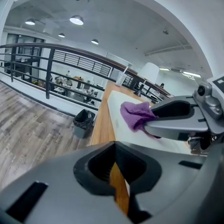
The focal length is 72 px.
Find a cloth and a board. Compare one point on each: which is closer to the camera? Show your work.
Cloth: at (136, 115), depth ≈ 12.7 cm
Board: at (117, 117), depth ≈ 19.7 cm
Comparison: 12.7 < 19.7
Answer: cloth
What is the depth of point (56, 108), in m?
1.018
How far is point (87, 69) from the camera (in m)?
0.861
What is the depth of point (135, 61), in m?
5.251
